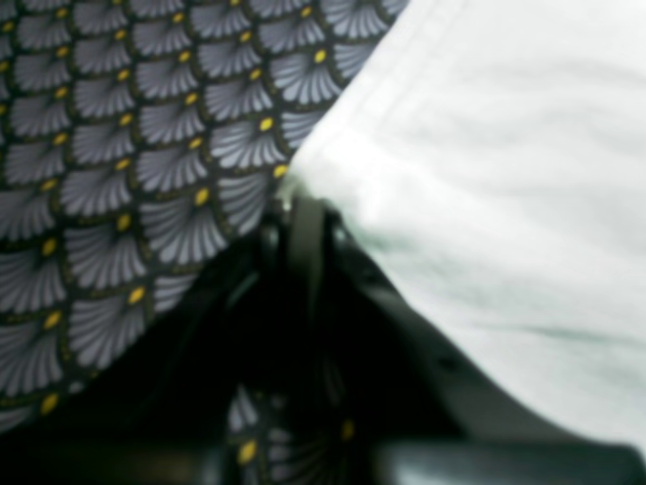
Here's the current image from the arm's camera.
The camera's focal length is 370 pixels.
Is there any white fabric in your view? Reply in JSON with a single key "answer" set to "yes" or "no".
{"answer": "yes"}
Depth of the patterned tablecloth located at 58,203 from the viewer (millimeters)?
~117 mm.
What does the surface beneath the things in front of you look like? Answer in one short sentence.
It is a dark surface with a repeating pattern of pale fan shapes and small yellow dots.
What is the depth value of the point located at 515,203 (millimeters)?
~111 mm.
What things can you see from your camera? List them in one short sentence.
I can see a piece of white cloth, a patterned surface under it, and a blurry dark shape at the bottom that is probably the gripper or its shadow.
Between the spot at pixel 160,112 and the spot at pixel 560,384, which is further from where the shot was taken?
The spot at pixel 160,112.
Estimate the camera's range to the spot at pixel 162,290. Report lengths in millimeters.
~105 mm.
